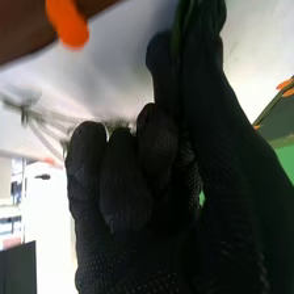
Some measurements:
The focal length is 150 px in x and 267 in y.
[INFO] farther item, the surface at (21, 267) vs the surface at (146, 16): The surface at (21, 267)
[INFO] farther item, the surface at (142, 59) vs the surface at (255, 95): The surface at (255, 95)
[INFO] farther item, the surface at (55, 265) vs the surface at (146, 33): The surface at (55, 265)
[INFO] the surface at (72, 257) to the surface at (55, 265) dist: 28.2 cm
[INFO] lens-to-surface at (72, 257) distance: 269.5 cm
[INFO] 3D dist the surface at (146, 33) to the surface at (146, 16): 0.5 cm
